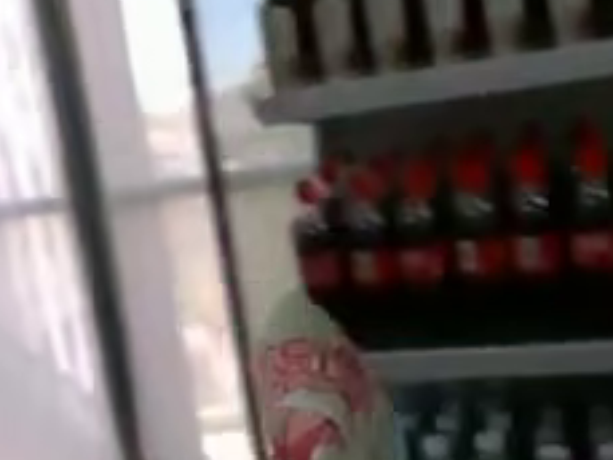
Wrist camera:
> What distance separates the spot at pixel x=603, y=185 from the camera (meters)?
Roughly 1.099 m.
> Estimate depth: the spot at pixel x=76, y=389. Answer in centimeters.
Roughly 215.7 cm.
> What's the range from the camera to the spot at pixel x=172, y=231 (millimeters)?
Roughly 1991 mm.
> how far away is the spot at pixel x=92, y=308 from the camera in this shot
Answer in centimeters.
Roughly 206.0 cm.
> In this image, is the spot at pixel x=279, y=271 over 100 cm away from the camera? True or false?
True.
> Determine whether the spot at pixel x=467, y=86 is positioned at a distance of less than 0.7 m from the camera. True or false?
False.
